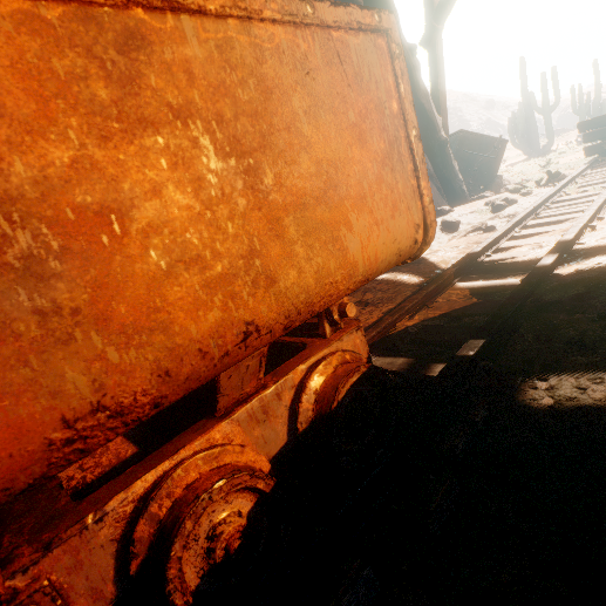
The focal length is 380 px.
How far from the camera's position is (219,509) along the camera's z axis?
904mm

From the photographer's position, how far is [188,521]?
81 cm

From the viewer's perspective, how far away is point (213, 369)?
0.79 meters

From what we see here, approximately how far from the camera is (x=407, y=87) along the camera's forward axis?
123cm

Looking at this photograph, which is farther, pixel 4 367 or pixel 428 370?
pixel 428 370

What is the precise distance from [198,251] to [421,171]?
2.86ft

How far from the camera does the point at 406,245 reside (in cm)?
127

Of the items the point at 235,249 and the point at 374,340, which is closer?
the point at 235,249

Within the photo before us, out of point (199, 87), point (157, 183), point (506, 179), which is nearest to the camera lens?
point (157, 183)

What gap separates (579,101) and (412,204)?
2626cm

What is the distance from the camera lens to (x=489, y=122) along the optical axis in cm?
5018

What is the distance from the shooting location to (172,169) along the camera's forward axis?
71 cm

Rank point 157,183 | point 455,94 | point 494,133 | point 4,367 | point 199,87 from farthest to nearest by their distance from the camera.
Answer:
point 455,94 > point 494,133 > point 199,87 > point 157,183 > point 4,367

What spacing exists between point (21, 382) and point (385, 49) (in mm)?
1268

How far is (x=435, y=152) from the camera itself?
6.67m

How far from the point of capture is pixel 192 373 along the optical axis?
0.74 metres

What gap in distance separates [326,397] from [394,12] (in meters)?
1.19

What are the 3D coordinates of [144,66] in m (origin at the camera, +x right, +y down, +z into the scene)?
(-0.28, -0.41, 0.68)

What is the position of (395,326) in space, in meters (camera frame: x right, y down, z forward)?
(0.65, 0.17, 2.62)

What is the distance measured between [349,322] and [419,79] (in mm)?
6067

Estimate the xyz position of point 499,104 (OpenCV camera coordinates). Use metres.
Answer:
(27.98, -27.99, 55.09)

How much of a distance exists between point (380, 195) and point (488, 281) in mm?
2167

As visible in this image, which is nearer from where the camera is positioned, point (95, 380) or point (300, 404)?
point (95, 380)
